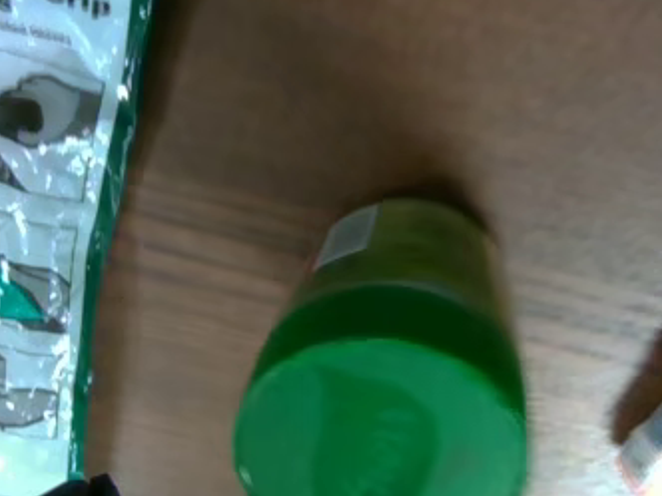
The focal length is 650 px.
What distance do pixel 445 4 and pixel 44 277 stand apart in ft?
0.485

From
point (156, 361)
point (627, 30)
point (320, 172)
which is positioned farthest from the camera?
point (156, 361)

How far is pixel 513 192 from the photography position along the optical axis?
192mm

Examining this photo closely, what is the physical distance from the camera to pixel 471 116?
7.31 inches

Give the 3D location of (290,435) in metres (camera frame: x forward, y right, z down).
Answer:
(0.135, -0.008, 0.039)

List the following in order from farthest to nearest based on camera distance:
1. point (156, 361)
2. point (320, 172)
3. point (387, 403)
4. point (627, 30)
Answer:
1. point (156, 361)
2. point (320, 172)
3. point (627, 30)
4. point (387, 403)

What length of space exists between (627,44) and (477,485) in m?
0.122

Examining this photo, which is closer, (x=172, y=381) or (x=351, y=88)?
(x=351, y=88)

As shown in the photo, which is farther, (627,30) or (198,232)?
(198,232)

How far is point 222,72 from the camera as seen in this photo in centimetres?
19.4

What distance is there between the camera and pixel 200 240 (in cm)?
21.8

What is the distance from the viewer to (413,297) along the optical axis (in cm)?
13.4

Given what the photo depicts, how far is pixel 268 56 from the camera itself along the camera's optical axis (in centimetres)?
19.0

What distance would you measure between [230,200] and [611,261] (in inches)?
4.78

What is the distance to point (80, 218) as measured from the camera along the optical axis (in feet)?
0.687

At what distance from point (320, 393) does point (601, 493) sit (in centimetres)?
16.0

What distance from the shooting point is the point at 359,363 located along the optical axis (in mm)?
127

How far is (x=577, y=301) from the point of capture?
203 millimetres

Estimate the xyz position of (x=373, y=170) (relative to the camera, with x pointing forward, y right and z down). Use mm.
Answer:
(197, 13, -23)

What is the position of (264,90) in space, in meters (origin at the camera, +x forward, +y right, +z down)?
(0.194, -0.019, -0.046)

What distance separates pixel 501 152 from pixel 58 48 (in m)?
0.126

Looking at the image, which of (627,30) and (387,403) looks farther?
(627,30)
